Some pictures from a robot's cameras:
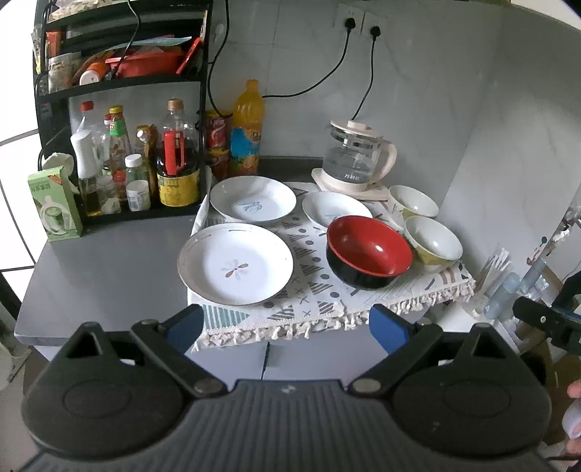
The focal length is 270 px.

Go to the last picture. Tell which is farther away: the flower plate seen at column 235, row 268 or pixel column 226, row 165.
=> pixel column 226, row 165
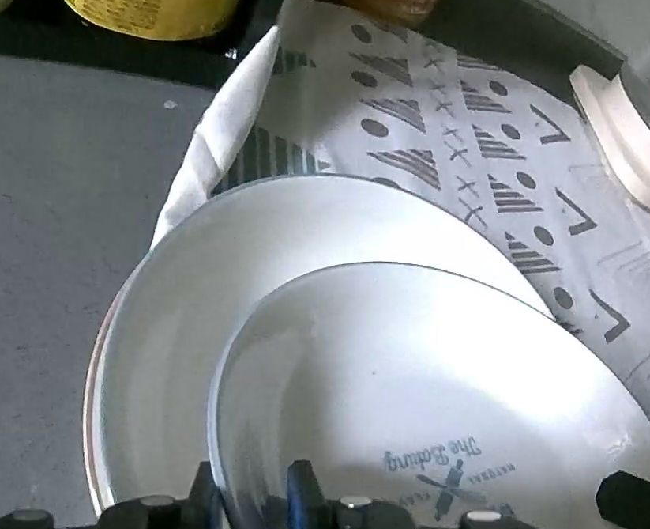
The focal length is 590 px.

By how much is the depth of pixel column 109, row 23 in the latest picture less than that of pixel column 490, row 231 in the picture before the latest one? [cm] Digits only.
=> 72.2
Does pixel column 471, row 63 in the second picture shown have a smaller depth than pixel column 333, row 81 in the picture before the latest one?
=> yep
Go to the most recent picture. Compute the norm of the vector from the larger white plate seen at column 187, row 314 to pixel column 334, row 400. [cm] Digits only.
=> 5.6
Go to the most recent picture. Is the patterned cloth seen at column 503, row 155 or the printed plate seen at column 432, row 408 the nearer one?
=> printed plate
